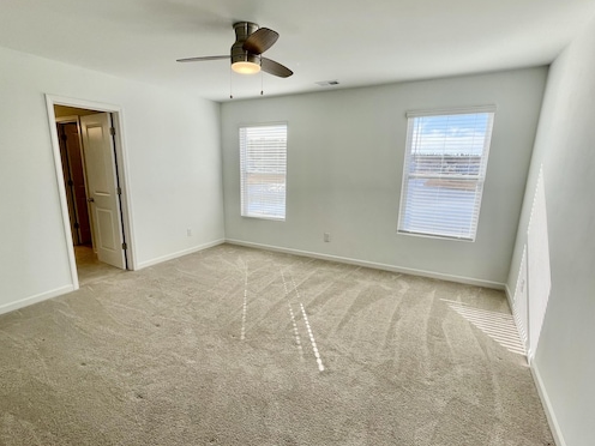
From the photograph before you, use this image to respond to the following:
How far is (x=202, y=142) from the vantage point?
196 inches

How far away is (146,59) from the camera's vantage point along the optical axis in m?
3.01

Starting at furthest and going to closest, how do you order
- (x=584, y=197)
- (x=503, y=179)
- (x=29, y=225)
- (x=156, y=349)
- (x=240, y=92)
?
(x=240, y=92) > (x=503, y=179) > (x=29, y=225) > (x=156, y=349) > (x=584, y=197)

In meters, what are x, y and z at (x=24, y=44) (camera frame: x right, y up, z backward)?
(-2.44, 1.59, -2.61)

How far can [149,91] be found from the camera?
4050 mm

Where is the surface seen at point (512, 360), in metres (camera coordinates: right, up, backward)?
(1.65, -1.07, -2.43)

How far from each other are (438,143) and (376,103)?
94cm

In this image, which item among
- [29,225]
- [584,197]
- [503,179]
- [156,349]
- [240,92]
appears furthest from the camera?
[240,92]

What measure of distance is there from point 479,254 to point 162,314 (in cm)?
369

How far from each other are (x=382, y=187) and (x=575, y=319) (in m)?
2.70

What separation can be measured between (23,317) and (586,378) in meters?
4.25

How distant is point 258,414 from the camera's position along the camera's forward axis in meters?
1.78

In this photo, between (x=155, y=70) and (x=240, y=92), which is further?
(x=240, y=92)

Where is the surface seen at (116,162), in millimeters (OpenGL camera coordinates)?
(-2381, 791, -3871)

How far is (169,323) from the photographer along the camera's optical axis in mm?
2770

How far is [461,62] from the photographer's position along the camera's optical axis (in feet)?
10.4

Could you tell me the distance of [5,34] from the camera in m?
2.38

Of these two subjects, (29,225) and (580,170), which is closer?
(580,170)

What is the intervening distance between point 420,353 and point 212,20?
9.83ft

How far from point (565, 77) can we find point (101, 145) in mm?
4932

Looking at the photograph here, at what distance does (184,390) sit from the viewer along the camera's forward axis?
76.5 inches

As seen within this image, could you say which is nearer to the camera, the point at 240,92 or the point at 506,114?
the point at 506,114

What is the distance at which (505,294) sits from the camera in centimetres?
362
